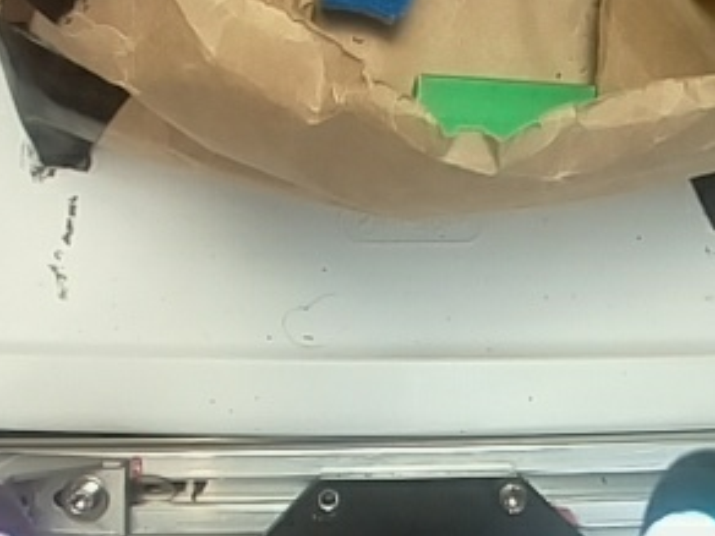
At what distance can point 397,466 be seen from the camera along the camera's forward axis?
282mm

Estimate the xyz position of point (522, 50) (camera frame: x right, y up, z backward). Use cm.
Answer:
(5.9, 7.7, -28.8)

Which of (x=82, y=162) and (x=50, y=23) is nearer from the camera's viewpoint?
(x=50, y=23)

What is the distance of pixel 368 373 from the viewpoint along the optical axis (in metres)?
0.283

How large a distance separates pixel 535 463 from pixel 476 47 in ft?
0.485

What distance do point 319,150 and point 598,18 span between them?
150 mm

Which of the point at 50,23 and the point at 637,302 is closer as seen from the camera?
the point at 50,23

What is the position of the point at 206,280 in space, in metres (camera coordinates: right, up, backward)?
(-0.052, -0.004, -0.281)

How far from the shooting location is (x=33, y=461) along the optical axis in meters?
0.276

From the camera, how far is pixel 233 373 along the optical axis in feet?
0.919

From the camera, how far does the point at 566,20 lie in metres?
0.288

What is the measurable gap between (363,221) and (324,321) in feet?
0.124

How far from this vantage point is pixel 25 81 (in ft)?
0.698

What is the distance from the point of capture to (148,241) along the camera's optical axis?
281mm

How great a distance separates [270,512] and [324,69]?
6.84 inches

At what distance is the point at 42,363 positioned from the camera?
278 millimetres

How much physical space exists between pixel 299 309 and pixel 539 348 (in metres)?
0.085

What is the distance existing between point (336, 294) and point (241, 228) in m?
0.041

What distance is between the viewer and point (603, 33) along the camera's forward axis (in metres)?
0.276

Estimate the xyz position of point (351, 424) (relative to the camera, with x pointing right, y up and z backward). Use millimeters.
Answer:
(-2, -54, -282)
